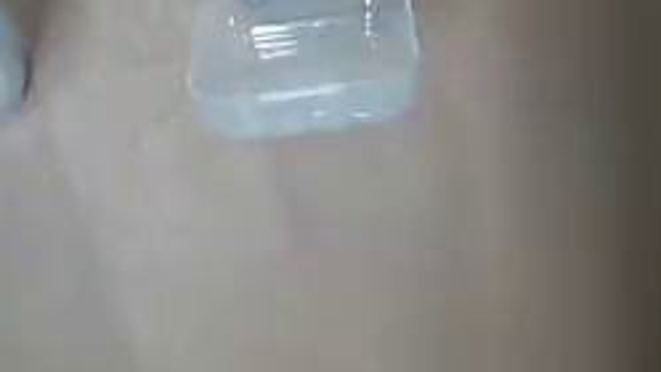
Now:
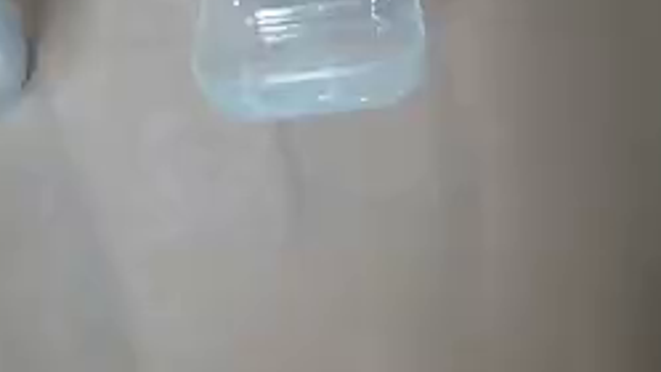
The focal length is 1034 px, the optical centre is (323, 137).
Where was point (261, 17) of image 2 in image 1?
[256, 34]
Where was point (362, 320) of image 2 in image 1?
[358, 335]
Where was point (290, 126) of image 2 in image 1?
[286, 142]
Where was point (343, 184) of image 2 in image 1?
[339, 200]
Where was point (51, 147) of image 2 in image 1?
[48, 163]
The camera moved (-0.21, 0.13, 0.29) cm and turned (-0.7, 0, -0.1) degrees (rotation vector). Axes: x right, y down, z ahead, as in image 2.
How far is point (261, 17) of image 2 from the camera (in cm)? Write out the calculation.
Same point in image 1: (256, 34)
Lens distortion: small
Corrected for the turn = (256, 34) rotated by (0.7, 0, 0.1) degrees = (256, 21)
Shift in x = 256 - 261 = -5 px, too small to triangulate
Depth by eye ≈ 49.9 cm
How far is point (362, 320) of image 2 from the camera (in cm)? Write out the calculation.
Same point in image 1: (358, 335)
Lens distortion: small
Corrected for the turn = (358, 335) rotated by (0.7, 0, 0.1) degrees = (358, 322)
Shift in x = 358 - 362 = -4 px, too small to triangulate
Depth by eye ≈ 59.3 cm
